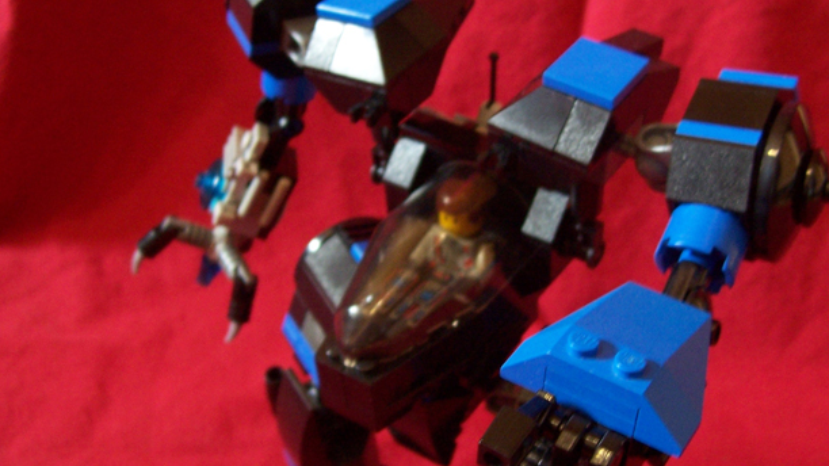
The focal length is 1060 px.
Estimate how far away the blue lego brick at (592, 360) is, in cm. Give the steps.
Edge pixels: (515, 350), (696, 431)
Physical size: about 3.3 cm
Size in the image = sqrt((696 - 515)^2 + (431 - 350)^2) = 198 px
Distance from the camera = focal length * physical size / size in the image = 1060 * 3.3 / 198 = 17.7 cm
